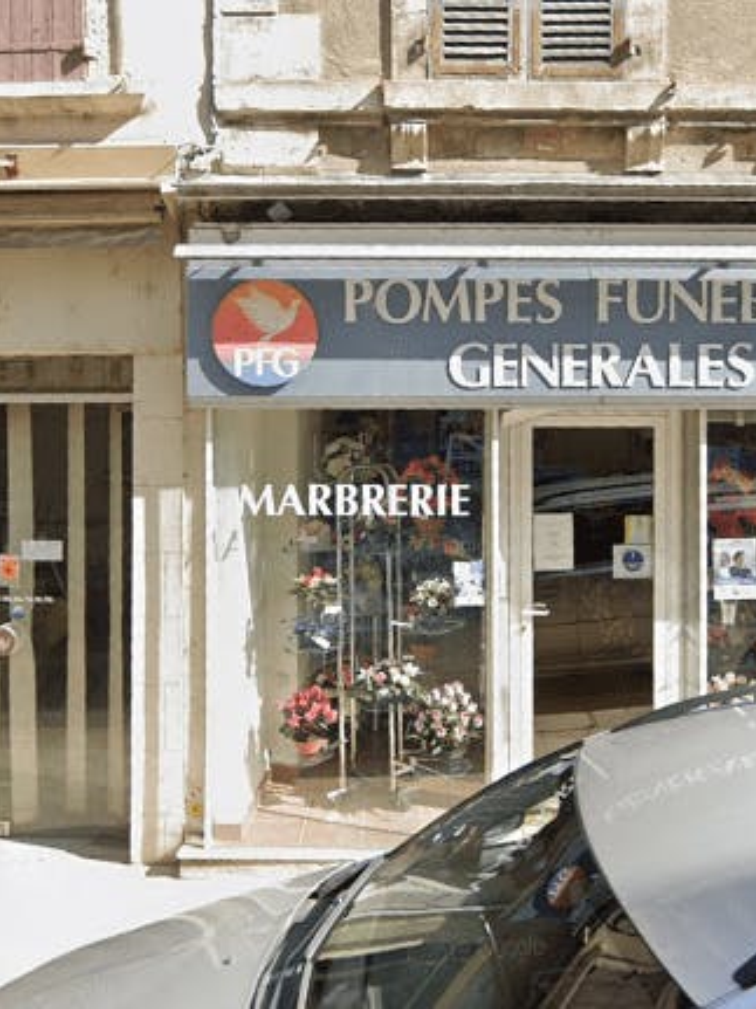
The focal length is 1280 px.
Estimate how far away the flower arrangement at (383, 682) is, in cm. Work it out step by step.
Edges: (351, 685), (422, 675)
Physical size ≈ 38.3 cm
Apparent size = √((422 - 351)² + (685 - 675)²) = 72 px
Depth = focal length × physical size / apparent size = 1280 × 38.3 / 72 = 680.9 cm
